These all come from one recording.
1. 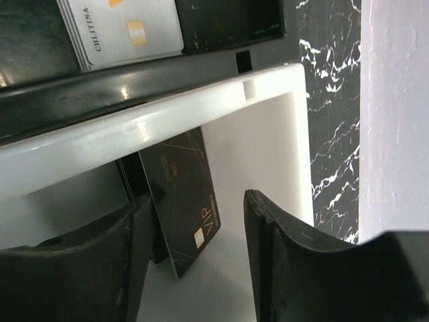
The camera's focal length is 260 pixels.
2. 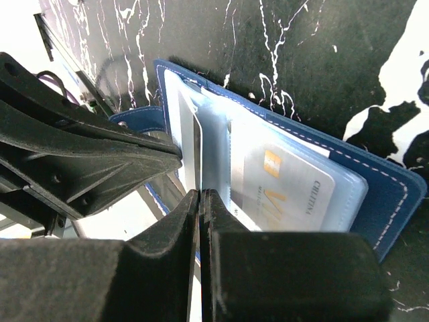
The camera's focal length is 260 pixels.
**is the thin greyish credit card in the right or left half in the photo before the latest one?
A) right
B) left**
B

